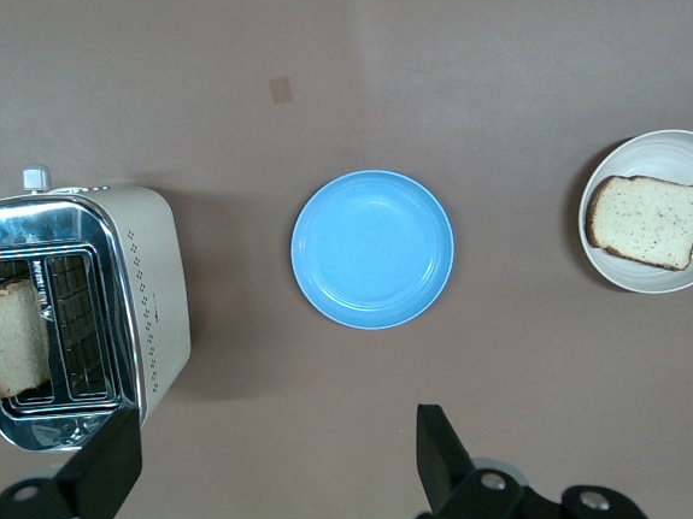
<question>In the photo, is the blue plate @ [373, 242] further right or further left than the slice @ [3, 335]?</question>
<answer>right</answer>
<question>Taking the blue plate @ [373, 242] as reference, does the toaster @ [97, 251] lie to the right or left of it in the picture?</question>
<answer>left</answer>
<question>Considering only the image's vertical axis, to reach the slice @ [3, 335], which way does the toaster @ [97, 251] need to move?</question>
<answer>down</answer>
